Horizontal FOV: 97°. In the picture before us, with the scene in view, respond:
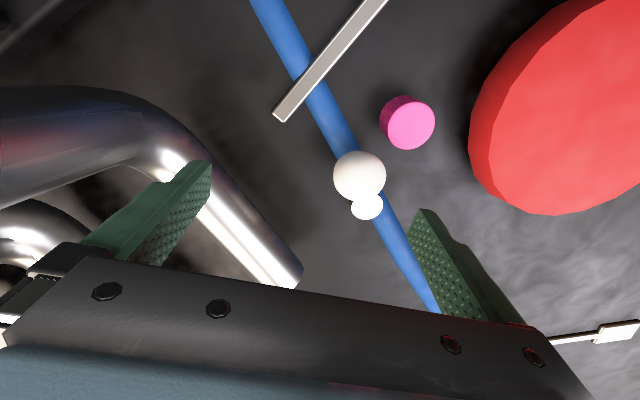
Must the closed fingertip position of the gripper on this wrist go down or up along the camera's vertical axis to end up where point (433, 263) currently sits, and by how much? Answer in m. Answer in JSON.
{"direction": "down", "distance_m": 0.028}

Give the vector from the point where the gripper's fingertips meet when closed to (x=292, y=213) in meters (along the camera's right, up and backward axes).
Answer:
(-0.030, -0.015, -0.177)

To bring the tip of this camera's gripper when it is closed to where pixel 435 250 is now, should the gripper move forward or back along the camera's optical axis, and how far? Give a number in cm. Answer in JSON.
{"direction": "back", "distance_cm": 2.3}

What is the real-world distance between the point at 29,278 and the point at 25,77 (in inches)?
11.23

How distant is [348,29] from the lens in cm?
23.2

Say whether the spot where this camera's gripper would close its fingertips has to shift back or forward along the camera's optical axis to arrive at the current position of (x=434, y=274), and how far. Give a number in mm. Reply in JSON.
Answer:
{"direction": "back", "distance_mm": 27}

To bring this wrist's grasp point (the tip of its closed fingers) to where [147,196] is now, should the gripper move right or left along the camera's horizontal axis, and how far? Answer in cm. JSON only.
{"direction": "left", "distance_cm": 6.1}

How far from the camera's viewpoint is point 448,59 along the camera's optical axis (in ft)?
0.846

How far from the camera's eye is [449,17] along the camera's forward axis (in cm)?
24.1

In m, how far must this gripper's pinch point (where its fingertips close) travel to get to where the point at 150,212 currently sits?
0.080

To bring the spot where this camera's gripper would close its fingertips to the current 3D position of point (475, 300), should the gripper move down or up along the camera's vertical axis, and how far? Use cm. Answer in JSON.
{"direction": "down", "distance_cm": 3.4}

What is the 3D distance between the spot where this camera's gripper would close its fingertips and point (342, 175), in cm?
10.5

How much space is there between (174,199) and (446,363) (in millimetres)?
100

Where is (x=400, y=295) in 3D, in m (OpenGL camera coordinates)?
(0.119, -0.141, -0.415)

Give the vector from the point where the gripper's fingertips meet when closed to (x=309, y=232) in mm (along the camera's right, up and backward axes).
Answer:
(-11, -39, -193)

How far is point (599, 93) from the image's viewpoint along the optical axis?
22.8 centimetres

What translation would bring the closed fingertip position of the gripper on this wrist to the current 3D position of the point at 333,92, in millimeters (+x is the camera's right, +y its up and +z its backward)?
(15, 102, -112)

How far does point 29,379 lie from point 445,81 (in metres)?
0.310

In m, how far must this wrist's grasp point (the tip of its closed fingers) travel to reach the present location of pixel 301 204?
0.173

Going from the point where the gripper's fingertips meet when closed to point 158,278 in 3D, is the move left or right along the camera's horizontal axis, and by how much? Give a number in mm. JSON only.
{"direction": "left", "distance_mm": 32}
